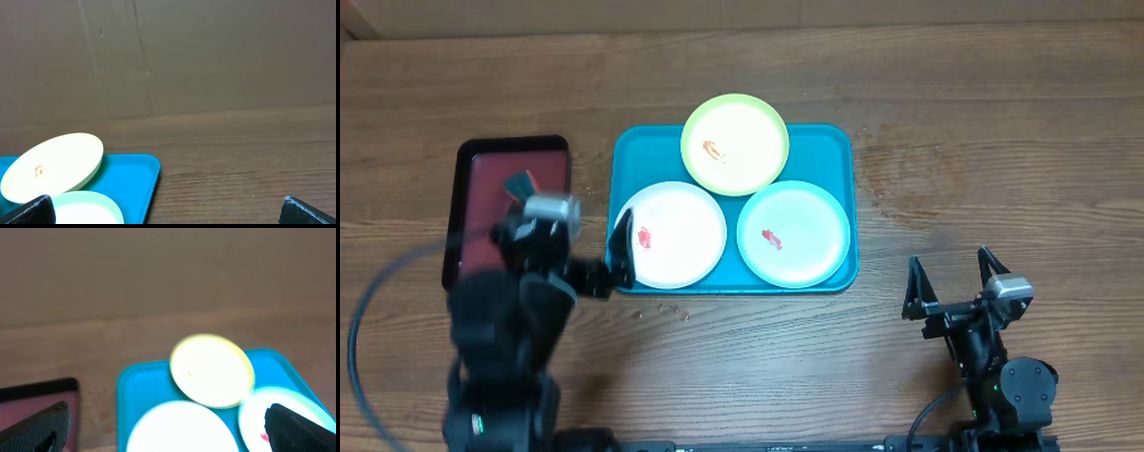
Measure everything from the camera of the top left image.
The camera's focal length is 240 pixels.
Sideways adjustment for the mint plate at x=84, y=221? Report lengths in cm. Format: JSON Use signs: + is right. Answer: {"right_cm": -11.6}
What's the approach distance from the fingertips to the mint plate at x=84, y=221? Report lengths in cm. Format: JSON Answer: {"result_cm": 17.2}
